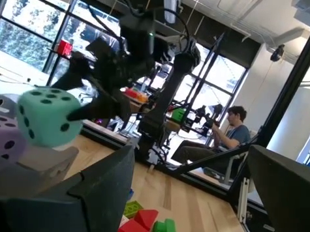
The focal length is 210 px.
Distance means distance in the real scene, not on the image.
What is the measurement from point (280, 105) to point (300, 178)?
2.352ft

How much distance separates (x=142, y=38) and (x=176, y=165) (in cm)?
50.2

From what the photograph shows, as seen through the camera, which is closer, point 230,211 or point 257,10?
point 230,211

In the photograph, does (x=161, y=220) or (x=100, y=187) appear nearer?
(x=100, y=187)

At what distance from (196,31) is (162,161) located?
427.5 centimetres

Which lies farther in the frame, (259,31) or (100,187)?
(259,31)

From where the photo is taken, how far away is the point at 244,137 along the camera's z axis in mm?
2322

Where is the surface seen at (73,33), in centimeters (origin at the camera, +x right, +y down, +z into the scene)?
(-161.6, -165.0, 439.2)

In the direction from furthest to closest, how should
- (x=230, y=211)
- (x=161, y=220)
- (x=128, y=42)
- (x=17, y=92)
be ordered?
(x=17, y=92) → (x=230, y=211) → (x=161, y=220) → (x=128, y=42)

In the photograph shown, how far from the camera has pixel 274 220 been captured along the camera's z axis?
80 mm

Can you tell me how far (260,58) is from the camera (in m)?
4.258

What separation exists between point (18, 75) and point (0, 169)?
4376 mm

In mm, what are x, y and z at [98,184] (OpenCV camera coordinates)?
(-18, 22, 68)

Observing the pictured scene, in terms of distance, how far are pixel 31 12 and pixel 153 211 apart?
17.137 feet

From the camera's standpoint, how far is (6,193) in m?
0.311

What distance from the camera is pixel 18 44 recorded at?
4.549 m

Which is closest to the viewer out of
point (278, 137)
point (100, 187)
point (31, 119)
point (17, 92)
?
point (100, 187)

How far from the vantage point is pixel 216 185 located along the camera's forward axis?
768 mm

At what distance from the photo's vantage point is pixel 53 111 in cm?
35.3

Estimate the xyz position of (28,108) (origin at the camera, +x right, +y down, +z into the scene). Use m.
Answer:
(-0.194, -0.012, 0.344)

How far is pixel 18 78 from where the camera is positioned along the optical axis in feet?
12.730

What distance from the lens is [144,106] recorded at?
1.949m

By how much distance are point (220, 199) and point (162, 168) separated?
229 mm
